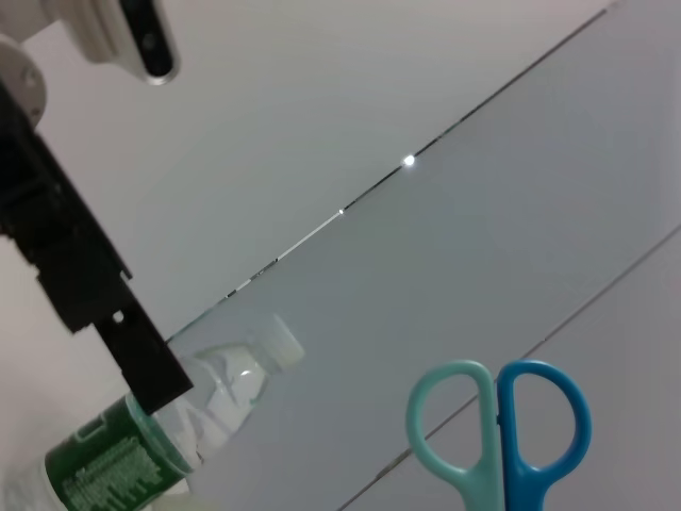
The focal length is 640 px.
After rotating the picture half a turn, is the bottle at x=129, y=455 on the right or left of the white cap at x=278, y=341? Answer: right
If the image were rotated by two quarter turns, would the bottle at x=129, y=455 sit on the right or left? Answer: right
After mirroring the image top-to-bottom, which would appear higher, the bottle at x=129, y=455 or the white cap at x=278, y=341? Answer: the bottle
